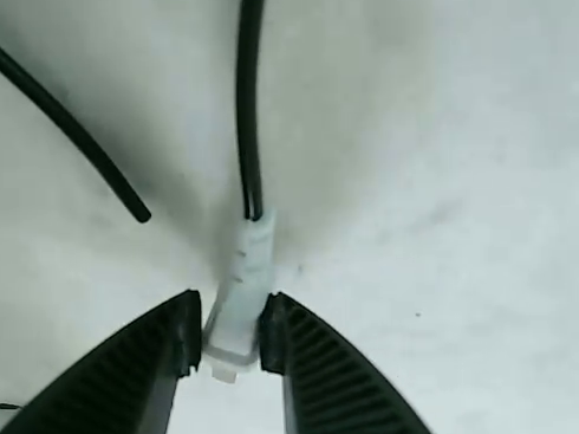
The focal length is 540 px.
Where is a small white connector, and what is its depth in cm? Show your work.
Location: (231, 339)
Opposite edges: (219, 290), (266, 300)
Size in pixels = √((266 − 219)² + (300 − 290)²) = 48 px
Physical size ≈ 1.1 cm
Distance from the camera = focal length × physical size / size in pixels = 540 × 1.1 / 48 = 12.4 cm
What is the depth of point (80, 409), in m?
0.093
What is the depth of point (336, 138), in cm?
9.8
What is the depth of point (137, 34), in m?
0.091
